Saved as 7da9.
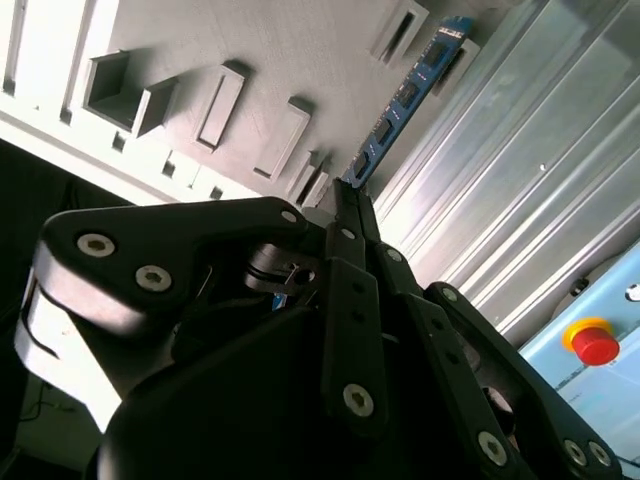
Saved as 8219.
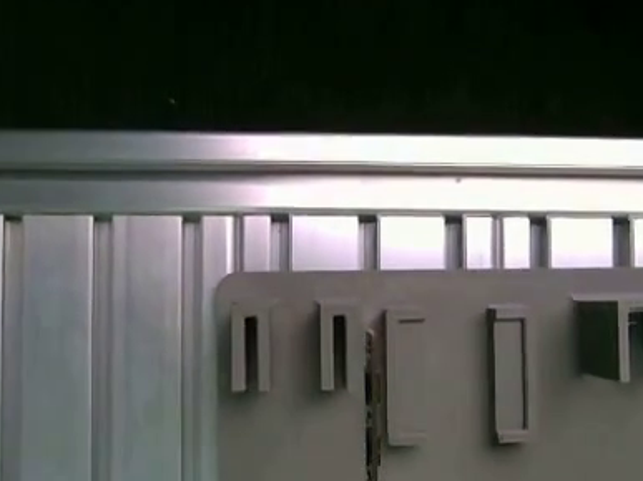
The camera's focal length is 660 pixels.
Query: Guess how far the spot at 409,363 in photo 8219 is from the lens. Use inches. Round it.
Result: approx. 11 in
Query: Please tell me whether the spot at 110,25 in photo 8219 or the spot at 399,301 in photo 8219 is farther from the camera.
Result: the spot at 110,25 in photo 8219
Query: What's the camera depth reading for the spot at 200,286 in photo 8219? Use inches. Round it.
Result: approx. 12 in
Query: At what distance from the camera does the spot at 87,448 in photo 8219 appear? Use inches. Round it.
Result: approx. 11 in
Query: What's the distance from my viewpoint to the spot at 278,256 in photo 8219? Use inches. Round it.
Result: approx. 12 in
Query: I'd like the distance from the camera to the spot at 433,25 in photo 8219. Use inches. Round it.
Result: approx. 43 in
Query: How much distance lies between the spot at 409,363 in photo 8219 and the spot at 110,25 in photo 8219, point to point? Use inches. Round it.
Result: approx. 38 in
